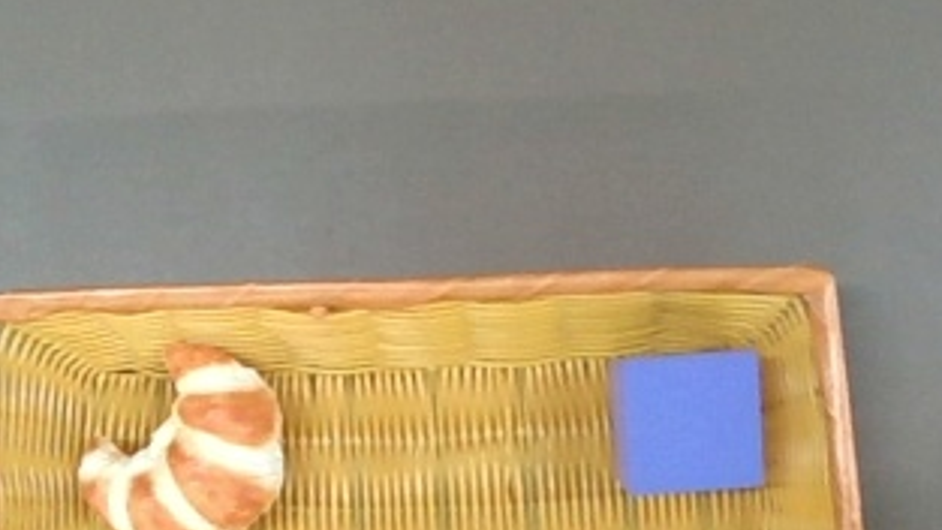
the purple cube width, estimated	6.5 cm
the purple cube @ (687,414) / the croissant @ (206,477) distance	21.8 cm
